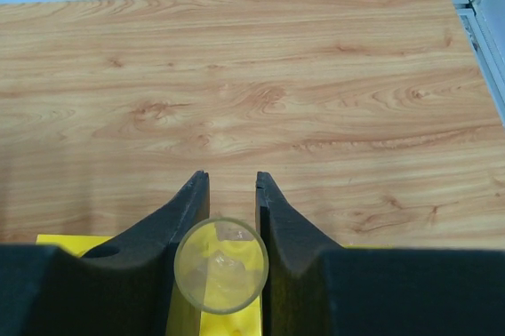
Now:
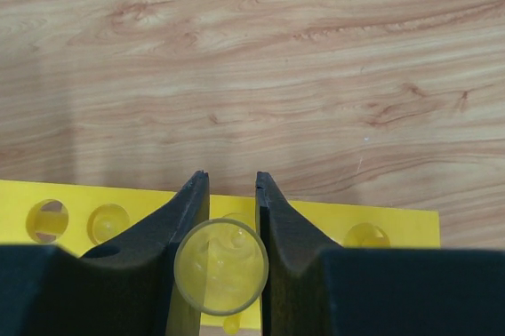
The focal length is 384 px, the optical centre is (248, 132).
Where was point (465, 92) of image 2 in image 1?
[435, 207]
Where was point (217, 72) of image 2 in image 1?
[225, 173]
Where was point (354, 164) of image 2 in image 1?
hidden
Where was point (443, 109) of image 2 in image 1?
[416, 221]
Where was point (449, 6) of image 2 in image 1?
[423, 130]
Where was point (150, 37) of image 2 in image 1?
[168, 136]
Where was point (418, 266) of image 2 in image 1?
on the gripper
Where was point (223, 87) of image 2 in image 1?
[230, 188]
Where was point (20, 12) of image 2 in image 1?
[51, 102]
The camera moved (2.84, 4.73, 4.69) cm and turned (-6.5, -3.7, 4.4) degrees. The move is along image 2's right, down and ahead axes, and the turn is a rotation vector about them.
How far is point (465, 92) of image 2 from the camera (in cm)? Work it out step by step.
In image 1: (435, 207)
Lens distortion: small
Corrected for the turn = (435, 207) rotated by (6.5, 3.7, -4.4) degrees = (468, 149)
Shift in y = 149 - 92 = 57 px
Pixels from centre = 149 - 132 = 17 px
Depth = (focal length × move down - pixels from centre × move ahead) / shift = (384 × 4.73 - 17 × 4.69) / 57 = (1816.32 - 79.73) / 57 = 1736.59 / 57 = 30.5 cm
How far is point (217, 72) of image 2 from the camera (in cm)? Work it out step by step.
In image 1: (225, 173)
Lens distortion: small
Corrected for the turn = (225, 173) rotated by (6.5, 3.7, -4.4) degrees = (251, 130)
Shift in y = 130 - 72 = 58 px
Pixels from centre = 130 - 132 = -2 px
Depth = (focal length × move down - pixels from centre × move ahead) / shift = (384 × 4.73 - (-2) × 4.69) / 58 = (1816.32 - (-9.38)) / 58 = 1825.7 / 58 = 31.5 cm
